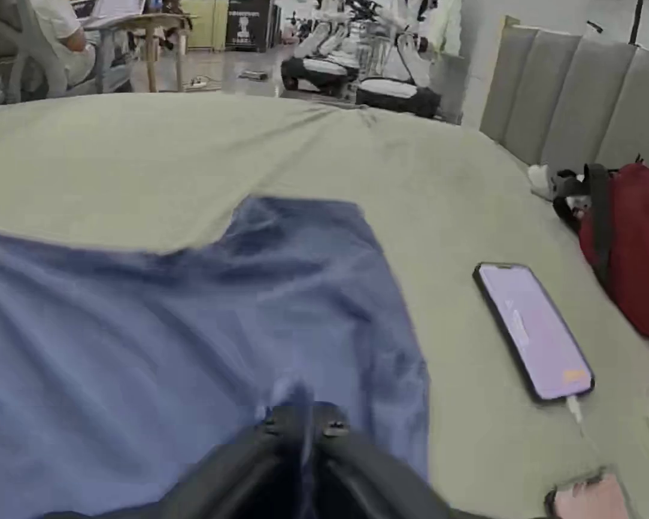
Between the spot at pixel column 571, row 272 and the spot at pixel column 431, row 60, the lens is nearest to the spot at pixel column 571, row 272.
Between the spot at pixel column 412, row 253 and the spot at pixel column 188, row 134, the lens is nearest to the spot at pixel column 412, row 253.
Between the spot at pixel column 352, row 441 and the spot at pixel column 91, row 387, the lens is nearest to the spot at pixel column 352, row 441.
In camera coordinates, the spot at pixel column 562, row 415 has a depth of 8.3 in.
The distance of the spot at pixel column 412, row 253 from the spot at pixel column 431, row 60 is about 122.9 in.
